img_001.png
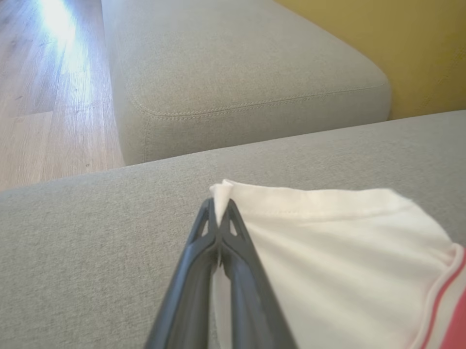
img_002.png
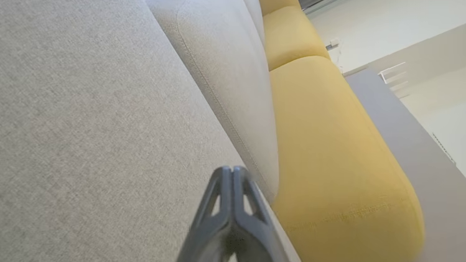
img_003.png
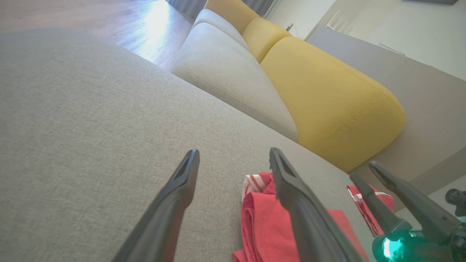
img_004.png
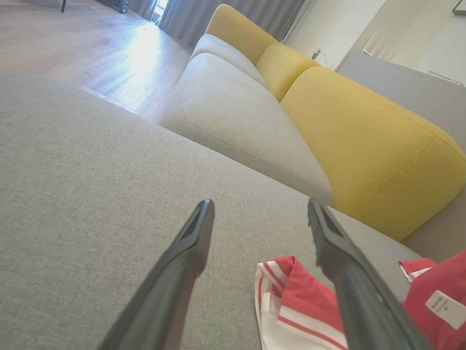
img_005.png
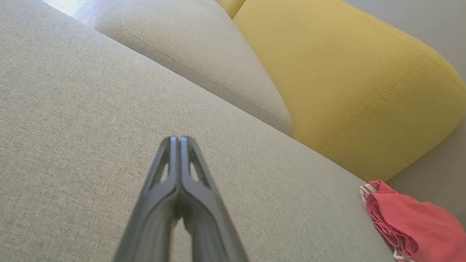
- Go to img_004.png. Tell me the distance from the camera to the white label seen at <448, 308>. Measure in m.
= 0.183
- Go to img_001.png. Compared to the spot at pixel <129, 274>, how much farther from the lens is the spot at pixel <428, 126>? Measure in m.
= 0.178
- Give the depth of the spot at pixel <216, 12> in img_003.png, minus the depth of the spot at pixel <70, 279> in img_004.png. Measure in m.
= 2.239
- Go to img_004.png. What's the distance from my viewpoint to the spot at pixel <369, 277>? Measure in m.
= 0.061
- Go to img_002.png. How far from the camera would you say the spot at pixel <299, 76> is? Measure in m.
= 1.504
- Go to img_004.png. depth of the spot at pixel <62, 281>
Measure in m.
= 0.164
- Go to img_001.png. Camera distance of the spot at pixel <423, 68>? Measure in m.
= 0.508
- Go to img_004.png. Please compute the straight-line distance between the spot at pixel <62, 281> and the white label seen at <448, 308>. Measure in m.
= 0.314
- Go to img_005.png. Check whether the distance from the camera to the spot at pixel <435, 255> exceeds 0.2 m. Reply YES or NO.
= YES
